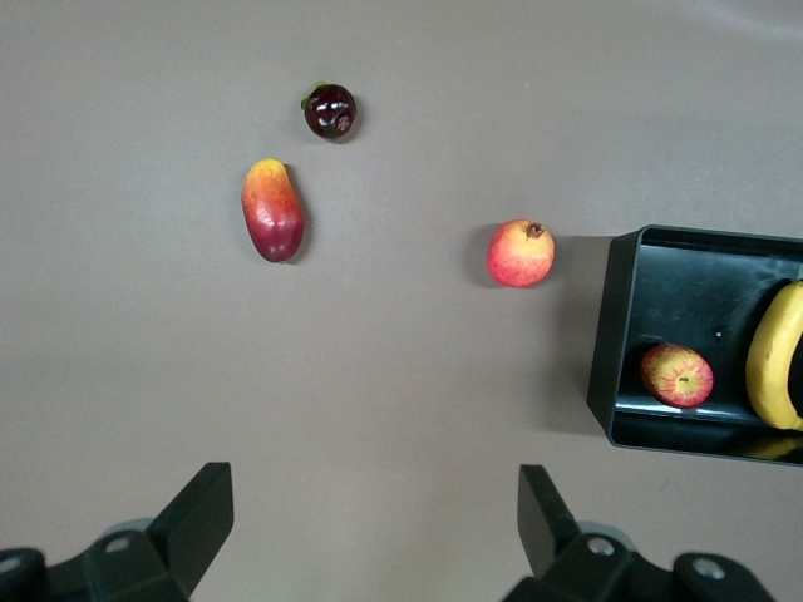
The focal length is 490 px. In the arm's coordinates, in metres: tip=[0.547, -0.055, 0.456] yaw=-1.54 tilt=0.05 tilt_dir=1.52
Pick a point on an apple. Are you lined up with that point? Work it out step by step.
Apple: at (520, 260)
Where the gripper would land: (414, 324)
Offset right in the picture ~ 0.120 m
Offset up in the picture ~ 0.079 m
Picture right, in the arm's axes = (cos(yaw), sin(yaw)) = (cos(-1.54), sin(-1.54)) = (0.031, -1.000)
Picture up, in the arm's axes = (-sin(yaw), cos(yaw)) = (1.000, 0.031)
Move = offset right * picture right + offset up * picture up = 0.120 * (0.031, -1.000) + 0.079 * (1.000, 0.031) = (0.083, -0.118) m
Target = tip + move = (0.547, -0.055) + (0.083, -0.118) = (0.630, -0.173) m
Length of the move = sqrt(0.083**2 + (-0.118)**2) = 0.144 m
Lined up (within 0.02 m)? 0.144 >= 0.02, so no
